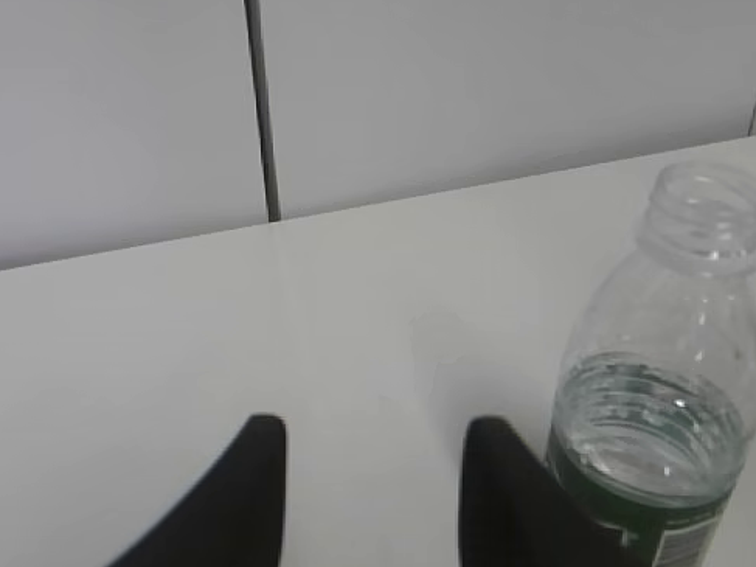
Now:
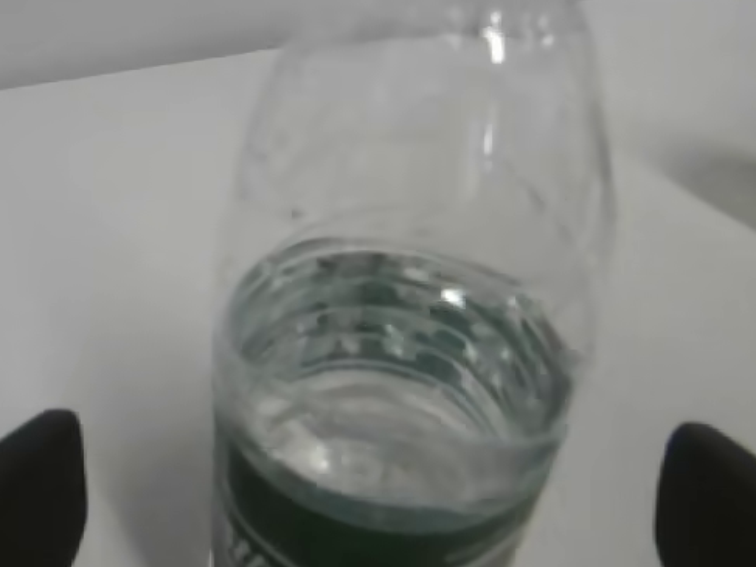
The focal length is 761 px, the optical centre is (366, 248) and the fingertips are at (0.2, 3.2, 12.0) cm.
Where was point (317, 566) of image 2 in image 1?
[601, 515]
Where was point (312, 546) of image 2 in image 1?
[600, 504]
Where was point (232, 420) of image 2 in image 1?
[561, 436]
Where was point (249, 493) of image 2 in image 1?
[567, 473]
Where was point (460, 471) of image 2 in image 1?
[681, 481]
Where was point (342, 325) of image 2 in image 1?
[618, 401]
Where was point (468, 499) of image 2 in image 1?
[684, 495]
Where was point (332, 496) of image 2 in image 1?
[613, 481]
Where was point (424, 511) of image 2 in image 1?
[659, 497]
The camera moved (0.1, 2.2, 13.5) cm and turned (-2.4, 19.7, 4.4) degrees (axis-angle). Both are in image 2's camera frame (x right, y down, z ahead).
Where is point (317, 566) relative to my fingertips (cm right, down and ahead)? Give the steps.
In image 1: (601, 515)
Lens distortion: small
Corrected for the turn = (601, 515) rotated by (2.4, -19.7, -4.4) degrees = (348, 460)
Disparity in y = 460 - 566 = -106 px
Pixels from centre = 460 - 248 = 212 px
Depth = (focal length · move down - pixels from centre · move ahead) / disparity = (761 · 2.2 - 212 · 13.5) / (-106) = (1674.2 - 2862) / (-106) = -1187.8 / (-106) = 11.2 cm
Right of the camera = (x - centre x) · depth / focal length = (317 - 366) · 11.2 / 761 = -0.7 cm
Down from the camera = (y - centre y) · depth / focal length = (566 - 248) · 11.2 / 761 = 4.7 cm
Offset = (right, down, depth) - fingertips = (-0.7, 4.7, 11.2) - (0.2, 3.2, 12.0) = (-0.9, 1.5, -0.8) cm
If I closed now, would that point be between the fingertips? maybe
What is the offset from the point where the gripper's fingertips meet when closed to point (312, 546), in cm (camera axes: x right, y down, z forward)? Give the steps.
In image 1: (600, 504)
Lens distortion: small
Corrected for the turn = (600, 504) rotated by (2.4, -19.7, -4.4) degrees = (347, 450)
Disparity in y = 450 - 546 = -96 px
Pixels from centre = 450 - 248 = 202 px
Depth = (focal length · move down - pixels from centre · move ahead) / disparity = (761 · 2.2 - 202 · 13.5) / (-96) = (1674.2 - 2727) / (-96) = -1052.8 / (-96) = 11.0 cm
Right of the camera = (x - centre x) · depth / focal length = (312 - 366) · 11.0 / 761 = -0.8 cm
Down from the camera = (y - centre y) · depth / focal length = (546 - 248) · 11.0 / 761 = 4.3 cm
Offset = (right, down, depth) - fingertips = (-0.8, 4.3, 11.0) - (0.2, 3.2, 12.0) = (-1.0, 1.1, -1.0) cm
If I closed now, would that point be between the fingertips? yes
